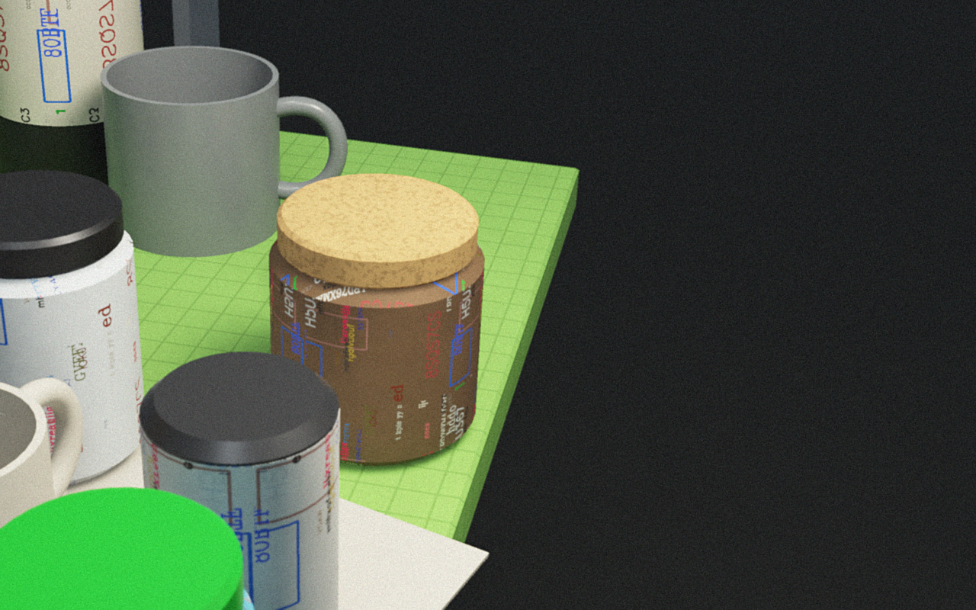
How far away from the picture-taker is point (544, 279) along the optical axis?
76.4 cm

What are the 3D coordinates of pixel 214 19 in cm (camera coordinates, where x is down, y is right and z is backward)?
(-68.8, -65.8, -341.5)

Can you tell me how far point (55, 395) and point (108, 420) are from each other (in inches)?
1.96

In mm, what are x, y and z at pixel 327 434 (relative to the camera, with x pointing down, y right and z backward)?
(34, -42, -373)

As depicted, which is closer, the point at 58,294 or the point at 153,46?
the point at 58,294

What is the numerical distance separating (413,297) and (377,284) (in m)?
0.016

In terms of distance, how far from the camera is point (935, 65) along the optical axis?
384.2 cm

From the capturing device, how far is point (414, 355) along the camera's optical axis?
1.832 ft

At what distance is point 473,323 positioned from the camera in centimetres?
57.9

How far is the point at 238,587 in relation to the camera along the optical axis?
0.300 m

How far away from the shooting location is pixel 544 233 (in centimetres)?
79.1

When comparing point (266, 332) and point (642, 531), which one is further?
point (642, 531)

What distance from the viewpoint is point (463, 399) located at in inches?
23.21

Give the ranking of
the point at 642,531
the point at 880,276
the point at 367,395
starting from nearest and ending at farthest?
the point at 367,395 < the point at 642,531 < the point at 880,276

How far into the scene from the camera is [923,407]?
2287mm

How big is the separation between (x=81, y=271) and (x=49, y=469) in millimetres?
87

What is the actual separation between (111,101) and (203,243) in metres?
0.085

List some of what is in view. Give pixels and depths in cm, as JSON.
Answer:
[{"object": "mug", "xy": [202, 149], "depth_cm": 71.5}]
